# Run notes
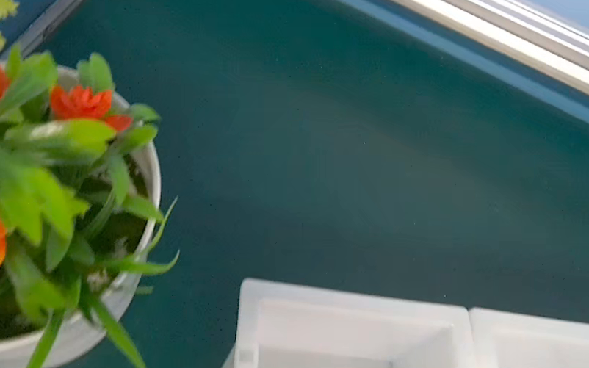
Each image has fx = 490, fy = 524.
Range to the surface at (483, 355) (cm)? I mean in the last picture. 25.1
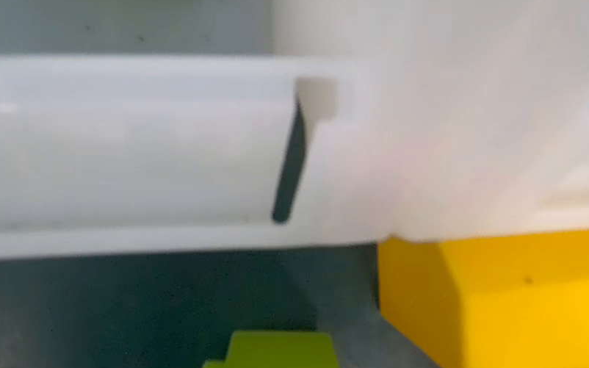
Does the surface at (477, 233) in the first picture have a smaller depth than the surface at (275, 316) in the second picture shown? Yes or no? no
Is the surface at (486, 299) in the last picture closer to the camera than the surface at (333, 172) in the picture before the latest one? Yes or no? yes
